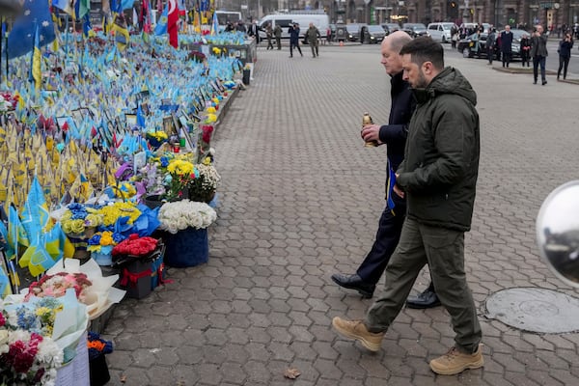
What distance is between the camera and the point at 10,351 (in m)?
2.68

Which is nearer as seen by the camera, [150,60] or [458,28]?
[150,60]

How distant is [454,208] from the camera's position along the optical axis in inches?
140

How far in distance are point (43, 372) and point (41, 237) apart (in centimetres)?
182

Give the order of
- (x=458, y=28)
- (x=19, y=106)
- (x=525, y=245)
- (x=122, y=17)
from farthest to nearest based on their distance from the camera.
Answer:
(x=458, y=28), (x=122, y=17), (x=19, y=106), (x=525, y=245)

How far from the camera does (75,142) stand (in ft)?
22.6

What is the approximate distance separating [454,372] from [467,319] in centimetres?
34

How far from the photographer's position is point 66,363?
9.68 ft

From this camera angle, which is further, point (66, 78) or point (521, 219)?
point (66, 78)

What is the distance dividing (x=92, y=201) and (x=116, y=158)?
1652 millimetres

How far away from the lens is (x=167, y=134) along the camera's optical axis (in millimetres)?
8664

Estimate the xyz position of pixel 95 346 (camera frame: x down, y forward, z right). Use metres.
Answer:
(0.83, 3.58, -1.05)

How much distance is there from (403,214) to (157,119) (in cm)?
523

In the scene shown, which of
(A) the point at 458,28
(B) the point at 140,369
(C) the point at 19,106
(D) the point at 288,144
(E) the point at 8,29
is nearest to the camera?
(B) the point at 140,369

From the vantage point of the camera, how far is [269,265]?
5559mm

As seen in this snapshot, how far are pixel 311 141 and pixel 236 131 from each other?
178cm

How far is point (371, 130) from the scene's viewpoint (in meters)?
4.30

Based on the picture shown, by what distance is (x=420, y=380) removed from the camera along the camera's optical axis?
3.81 m

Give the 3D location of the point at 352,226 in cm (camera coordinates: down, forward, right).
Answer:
(33, 666, 63)

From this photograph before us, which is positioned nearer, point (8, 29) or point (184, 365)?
point (184, 365)

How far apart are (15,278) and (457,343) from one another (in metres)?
2.65

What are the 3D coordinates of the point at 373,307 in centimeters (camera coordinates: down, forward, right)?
(68, 393, 50)

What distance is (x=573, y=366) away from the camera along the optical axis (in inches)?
156
